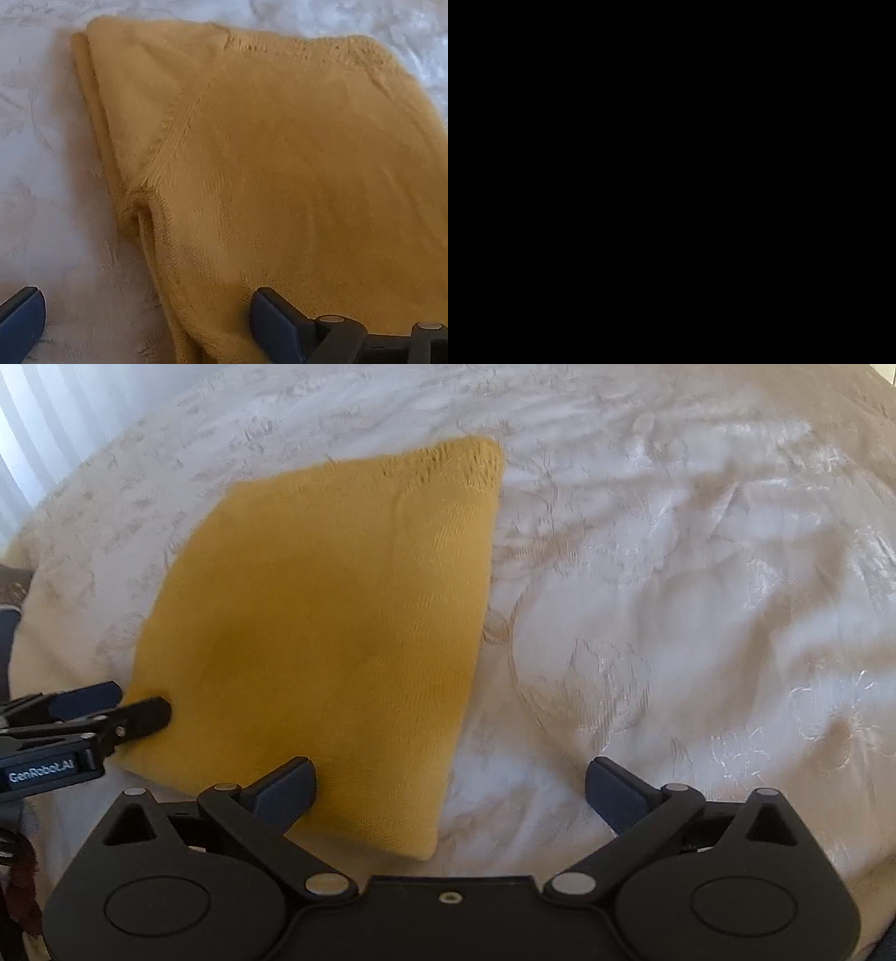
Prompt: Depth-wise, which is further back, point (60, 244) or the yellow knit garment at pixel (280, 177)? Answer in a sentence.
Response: Looking at point (60, 244) and the yellow knit garment at pixel (280, 177), the one further back is the yellow knit garment at pixel (280, 177).

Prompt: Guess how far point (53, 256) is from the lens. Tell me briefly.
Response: Point (53, 256) appears at a camera distance of 0.151 m.

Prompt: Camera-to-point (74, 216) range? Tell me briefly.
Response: The camera's distance to point (74, 216) comes out to 0.166 m.

